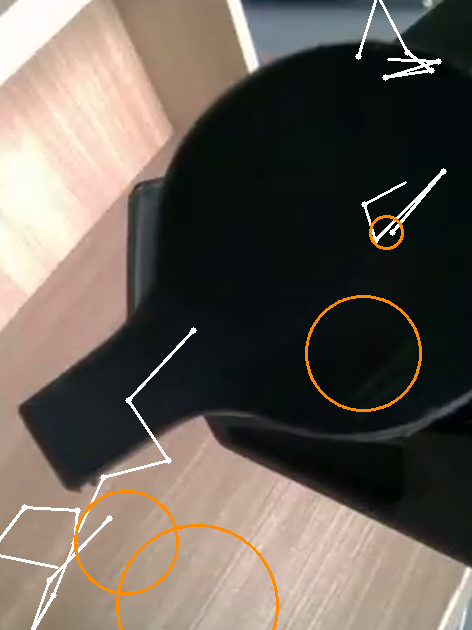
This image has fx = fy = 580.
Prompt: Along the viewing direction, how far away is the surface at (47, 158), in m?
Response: 0.518 m

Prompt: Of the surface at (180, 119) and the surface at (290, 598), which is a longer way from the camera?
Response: the surface at (180, 119)

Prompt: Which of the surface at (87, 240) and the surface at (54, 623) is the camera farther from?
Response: the surface at (87, 240)

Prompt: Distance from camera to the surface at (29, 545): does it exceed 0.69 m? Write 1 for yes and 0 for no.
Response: 0

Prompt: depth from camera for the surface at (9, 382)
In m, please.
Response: 0.536 m

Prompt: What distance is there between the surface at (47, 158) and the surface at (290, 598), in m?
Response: 0.407 m

